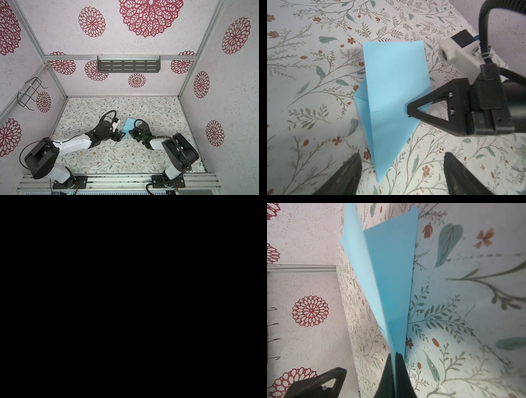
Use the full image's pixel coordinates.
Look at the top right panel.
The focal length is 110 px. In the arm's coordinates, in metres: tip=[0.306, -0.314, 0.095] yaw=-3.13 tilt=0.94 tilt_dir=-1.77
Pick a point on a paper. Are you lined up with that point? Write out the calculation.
Paper: at (392, 84)
Going straight down, the gripper lands at: (387, 156)
Offset right in the image ≈ -0.004 m
Offset up in the image ≈ 0.096 m
Image right, in the arm's axes = (cos(yaw), sin(yaw)) = (cos(-3.13), sin(-3.13)) = (-1.000, -0.012)
Image up, in the arm's axes = (-sin(yaw), cos(yaw)) = (0.012, -1.000)
Move = offset right · image right + offset up · image up = -0.004 · (-1.000, -0.012) + 0.096 · (0.012, -1.000) = (0.005, -0.096) m
Target = tip + move = (0.306, -0.314) + (0.005, -0.096) = (0.311, -0.410) m
Length of the move = √(0.005² + (-0.096)²) = 0.096 m
Lined up (within 0.02 m)? 0.096 ≥ 0.02, so no
